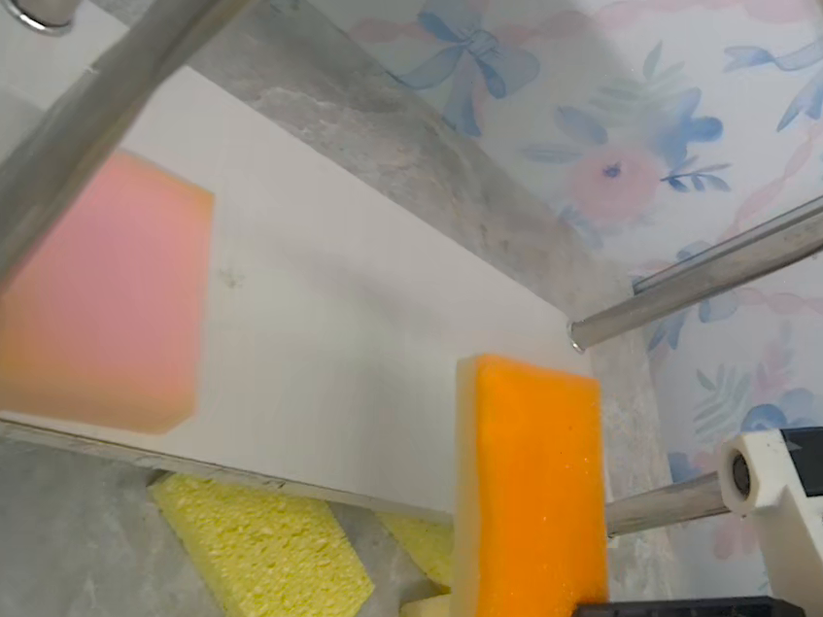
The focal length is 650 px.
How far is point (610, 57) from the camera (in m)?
0.677
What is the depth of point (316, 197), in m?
0.393
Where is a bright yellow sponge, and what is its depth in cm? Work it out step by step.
Position in the image: (266, 544)
Opposite edges: (215, 593), (335, 520)
Apparent size = √((335 - 215)² + (593 - 520)²) = 140 px
Physical size ≈ 7.4 cm
Distance = focal length · physical size / apparent size = 650 · 7.4 / 140 = 34.4 cm
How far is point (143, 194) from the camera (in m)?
0.265
